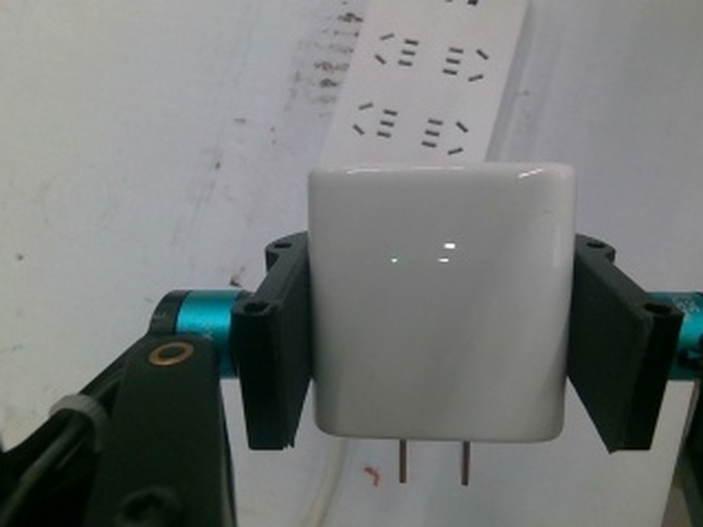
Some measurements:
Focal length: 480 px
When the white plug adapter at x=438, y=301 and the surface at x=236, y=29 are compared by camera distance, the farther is the surface at x=236, y=29.
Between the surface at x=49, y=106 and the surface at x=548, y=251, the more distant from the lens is the surface at x=49, y=106.
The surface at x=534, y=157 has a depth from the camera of 26.3 centimetres.
